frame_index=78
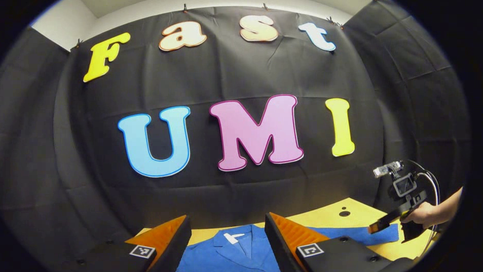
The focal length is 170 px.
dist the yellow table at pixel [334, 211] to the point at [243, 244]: 47 centimeters.
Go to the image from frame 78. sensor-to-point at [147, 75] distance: 59 centimeters.
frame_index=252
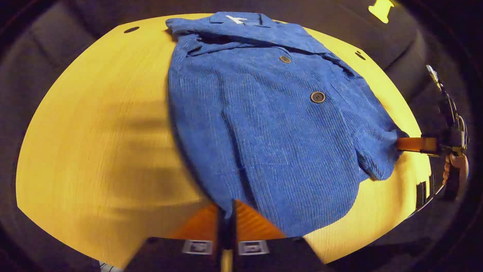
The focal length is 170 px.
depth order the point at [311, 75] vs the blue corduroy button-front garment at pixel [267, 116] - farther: The point at [311, 75].
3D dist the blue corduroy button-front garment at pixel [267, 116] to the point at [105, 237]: 26 centimeters.
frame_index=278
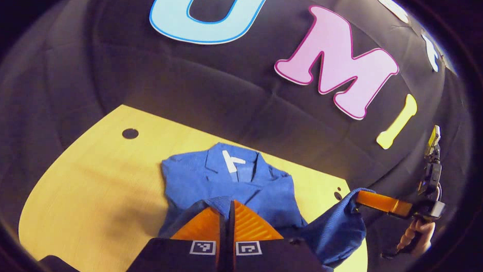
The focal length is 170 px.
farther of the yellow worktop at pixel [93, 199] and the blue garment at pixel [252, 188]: The blue garment.
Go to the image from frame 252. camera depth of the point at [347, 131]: 19 centimeters.
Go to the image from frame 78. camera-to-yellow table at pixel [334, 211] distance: 61 centimeters.
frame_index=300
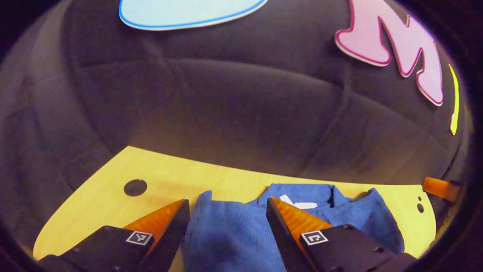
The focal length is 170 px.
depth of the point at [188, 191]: 31 centimeters.
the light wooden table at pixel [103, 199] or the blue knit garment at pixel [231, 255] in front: The blue knit garment.
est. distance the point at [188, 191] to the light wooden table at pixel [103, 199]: 20 centimeters.
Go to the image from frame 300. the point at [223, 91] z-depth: 26 centimeters.
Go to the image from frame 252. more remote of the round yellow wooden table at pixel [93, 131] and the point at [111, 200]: The round yellow wooden table at pixel [93, 131].
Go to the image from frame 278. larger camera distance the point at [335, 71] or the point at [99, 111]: The point at [99, 111].
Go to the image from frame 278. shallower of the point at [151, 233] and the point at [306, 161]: The point at [151, 233].
